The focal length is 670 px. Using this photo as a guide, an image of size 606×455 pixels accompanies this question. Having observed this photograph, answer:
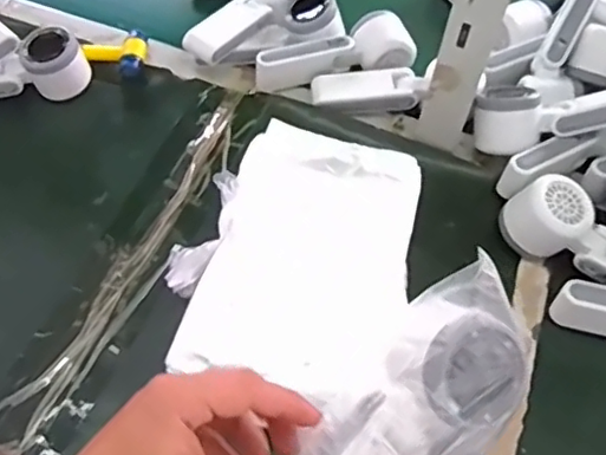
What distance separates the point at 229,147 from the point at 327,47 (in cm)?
15.4

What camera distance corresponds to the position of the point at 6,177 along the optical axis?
0.618 m

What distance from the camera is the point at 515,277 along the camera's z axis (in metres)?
0.590

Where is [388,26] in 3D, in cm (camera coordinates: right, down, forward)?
(8.6, -20.8, 69.0)

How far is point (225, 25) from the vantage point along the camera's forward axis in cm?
70.4

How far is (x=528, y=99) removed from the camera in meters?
0.619

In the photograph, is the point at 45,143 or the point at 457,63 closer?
the point at 457,63

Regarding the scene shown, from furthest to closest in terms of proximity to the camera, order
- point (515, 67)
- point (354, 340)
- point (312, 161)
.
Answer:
1. point (515, 67)
2. point (312, 161)
3. point (354, 340)

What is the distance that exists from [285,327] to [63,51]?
35.8 centimetres

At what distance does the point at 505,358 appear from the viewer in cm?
35.4

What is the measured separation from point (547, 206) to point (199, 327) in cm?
29.9

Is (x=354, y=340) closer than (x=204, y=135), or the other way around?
(x=354, y=340)

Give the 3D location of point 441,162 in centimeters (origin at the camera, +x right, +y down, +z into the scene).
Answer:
(12.9, -6.2, 64.1)

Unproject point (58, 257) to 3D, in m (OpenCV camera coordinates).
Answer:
(-0.219, 0.026, 0.584)

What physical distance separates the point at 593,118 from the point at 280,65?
29.7 centimetres

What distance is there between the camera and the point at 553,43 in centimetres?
67.0

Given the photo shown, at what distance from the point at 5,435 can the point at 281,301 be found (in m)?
0.222

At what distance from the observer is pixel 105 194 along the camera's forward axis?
615 mm

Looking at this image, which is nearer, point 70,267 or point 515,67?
point 70,267

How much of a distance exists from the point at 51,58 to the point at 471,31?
389 millimetres

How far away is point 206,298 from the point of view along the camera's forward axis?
0.504 meters

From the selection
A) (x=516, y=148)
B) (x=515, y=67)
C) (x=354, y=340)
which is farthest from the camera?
(x=515, y=67)

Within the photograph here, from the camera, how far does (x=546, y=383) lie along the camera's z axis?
54.3cm
